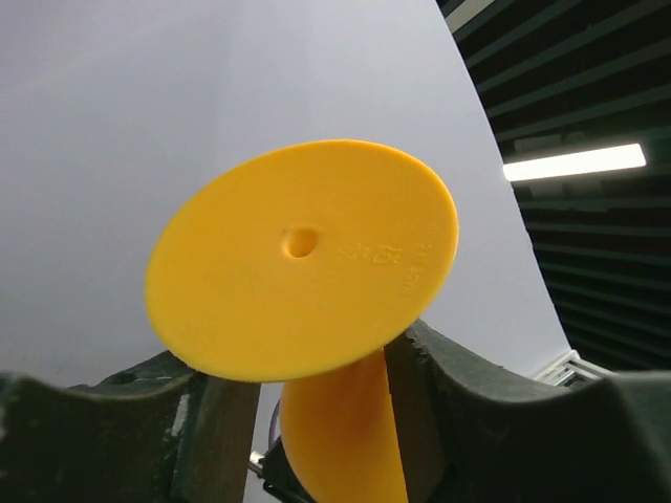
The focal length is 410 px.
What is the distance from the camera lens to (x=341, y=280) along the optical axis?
90 millimetres

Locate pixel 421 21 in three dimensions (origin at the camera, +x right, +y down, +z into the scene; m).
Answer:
(0.136, -0.338, 0.590)

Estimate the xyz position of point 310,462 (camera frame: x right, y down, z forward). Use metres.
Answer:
(-0.005, 0.066, 0.129)

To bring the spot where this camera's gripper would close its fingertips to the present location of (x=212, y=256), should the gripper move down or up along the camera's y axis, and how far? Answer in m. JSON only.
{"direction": "up", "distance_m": 0.018}

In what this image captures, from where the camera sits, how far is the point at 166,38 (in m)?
0.529

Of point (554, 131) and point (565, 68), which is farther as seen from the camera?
point (554, 131)

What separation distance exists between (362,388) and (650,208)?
2.421 m

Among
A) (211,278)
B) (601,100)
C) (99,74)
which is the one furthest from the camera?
(601,100)

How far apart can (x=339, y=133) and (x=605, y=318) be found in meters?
2.737

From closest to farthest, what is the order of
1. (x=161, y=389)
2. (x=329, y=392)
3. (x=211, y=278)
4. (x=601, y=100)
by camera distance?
(x=161, y=389) → (x=211, y=278) → (x=329, y=392) → (x=601, y=100)

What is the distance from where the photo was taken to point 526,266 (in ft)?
2.223

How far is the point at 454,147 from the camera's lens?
617mm

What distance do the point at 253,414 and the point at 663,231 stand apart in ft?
8.064

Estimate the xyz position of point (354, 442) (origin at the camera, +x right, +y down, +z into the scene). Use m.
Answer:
(0.008, 0.058, 0.126)

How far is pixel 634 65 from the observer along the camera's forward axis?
1.649 m

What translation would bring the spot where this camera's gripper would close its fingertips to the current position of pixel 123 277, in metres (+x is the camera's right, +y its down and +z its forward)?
(-0.272, 0.012, 0.397)

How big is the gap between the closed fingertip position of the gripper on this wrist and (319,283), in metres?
0.060

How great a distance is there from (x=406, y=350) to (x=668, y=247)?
2494 millimetres

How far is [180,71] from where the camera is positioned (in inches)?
21.07

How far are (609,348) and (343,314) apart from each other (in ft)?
10.759

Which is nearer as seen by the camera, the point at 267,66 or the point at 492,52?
the point at 267,66

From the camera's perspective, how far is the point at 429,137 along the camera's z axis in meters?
0.607

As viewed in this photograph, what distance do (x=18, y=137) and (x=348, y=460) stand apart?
588 mm

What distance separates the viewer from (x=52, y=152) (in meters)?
0.517

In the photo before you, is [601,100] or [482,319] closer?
[482,319]

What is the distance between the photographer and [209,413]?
0.262ft

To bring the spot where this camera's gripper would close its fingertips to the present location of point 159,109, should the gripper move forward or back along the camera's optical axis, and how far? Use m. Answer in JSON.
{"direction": "forward", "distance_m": 0.385}
